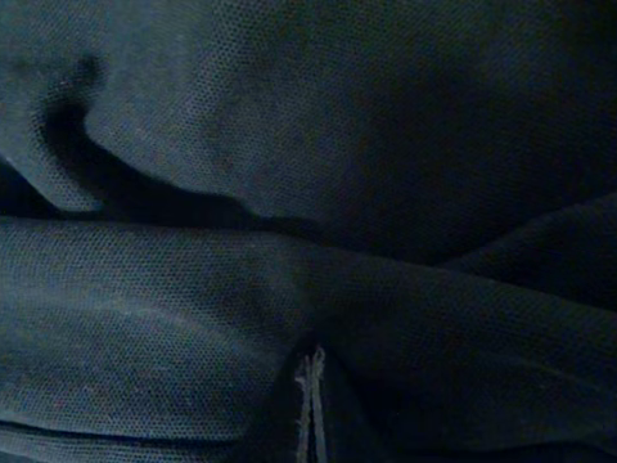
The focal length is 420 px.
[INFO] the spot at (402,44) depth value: 8 cm
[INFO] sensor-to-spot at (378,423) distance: 9 cm
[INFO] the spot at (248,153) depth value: 9 cm
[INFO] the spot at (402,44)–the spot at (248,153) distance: 4 cm
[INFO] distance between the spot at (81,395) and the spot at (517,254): 10 cm
